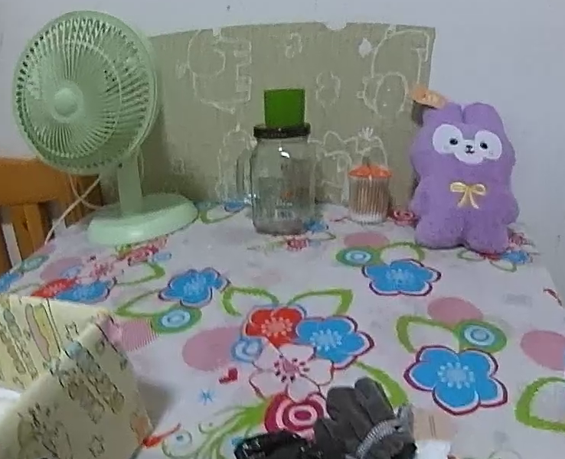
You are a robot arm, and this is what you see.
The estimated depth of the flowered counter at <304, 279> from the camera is 19 inches.
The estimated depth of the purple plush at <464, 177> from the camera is 21 inches.
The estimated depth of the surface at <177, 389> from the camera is 13 inches.
